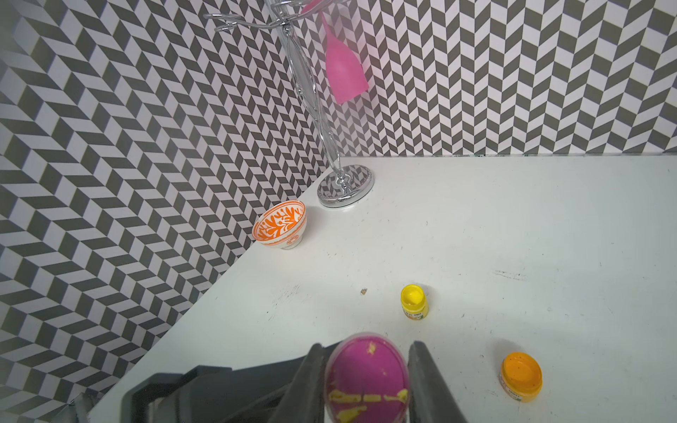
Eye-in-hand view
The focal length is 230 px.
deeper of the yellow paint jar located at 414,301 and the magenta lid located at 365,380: The yellow paint jar.
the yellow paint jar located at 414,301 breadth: 3 centimetres.
